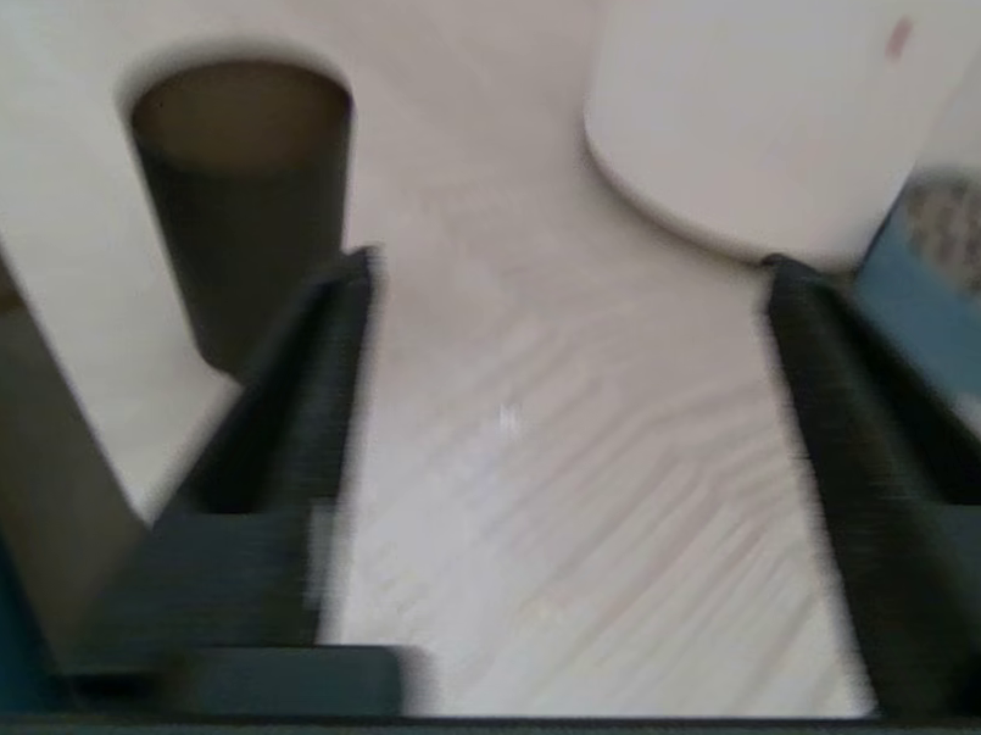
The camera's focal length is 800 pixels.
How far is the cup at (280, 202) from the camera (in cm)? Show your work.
Physical size ≈ 6.5 cm
Edges: (164, 238), (345, 183)
Apparent size = √((345 - 164)² + (238 - 183)²) = 189 px
Distance = focal length · physical size / apparent size = 800 · 6.5 / 189 = 27.5 cm
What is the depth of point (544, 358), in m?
0.361
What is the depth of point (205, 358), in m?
0.332
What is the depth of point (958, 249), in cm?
38.5
